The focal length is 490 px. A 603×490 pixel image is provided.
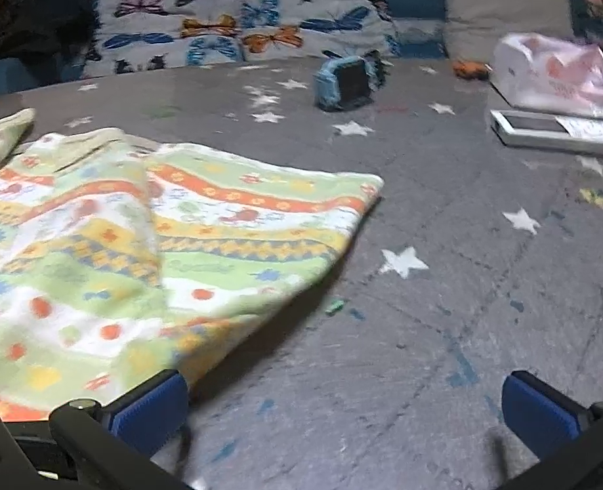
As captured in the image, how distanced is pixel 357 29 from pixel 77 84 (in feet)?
4.787

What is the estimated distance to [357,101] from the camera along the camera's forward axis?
0.411 m

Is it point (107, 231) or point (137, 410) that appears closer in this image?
point (137, 410)

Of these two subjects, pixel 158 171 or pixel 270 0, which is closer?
pixel 158 171

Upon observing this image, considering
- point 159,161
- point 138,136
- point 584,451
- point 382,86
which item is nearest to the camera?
point 584,451

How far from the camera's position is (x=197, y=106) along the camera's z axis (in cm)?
42.2

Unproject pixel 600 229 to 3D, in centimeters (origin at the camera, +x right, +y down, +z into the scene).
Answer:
(18.4, -1.1, 26.2)

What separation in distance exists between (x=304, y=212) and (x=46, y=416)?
16.8cm

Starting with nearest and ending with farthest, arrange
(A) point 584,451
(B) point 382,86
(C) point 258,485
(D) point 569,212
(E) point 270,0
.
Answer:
(A) point 584,451 < (C) point 258,485 < (D) point 569,212 < (B) point 382,86 < (E) point 270,0

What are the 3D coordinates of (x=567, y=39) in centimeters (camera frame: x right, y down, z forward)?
(114.0, -91.3, 176.5)

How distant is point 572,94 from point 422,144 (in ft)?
0.670

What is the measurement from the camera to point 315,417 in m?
0.168

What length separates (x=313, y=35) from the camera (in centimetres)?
172.5

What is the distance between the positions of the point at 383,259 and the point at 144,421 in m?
0.162

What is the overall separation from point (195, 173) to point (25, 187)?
0.140 meters

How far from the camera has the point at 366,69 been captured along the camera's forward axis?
16.12 inches

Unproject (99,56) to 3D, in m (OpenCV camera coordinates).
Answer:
(-0.771, -0.705, 1.628)

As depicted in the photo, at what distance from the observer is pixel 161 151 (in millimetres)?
334

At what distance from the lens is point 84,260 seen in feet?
0.664

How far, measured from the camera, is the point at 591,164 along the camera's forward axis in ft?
1.100

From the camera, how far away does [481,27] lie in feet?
5.790

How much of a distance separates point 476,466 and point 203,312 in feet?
0.410
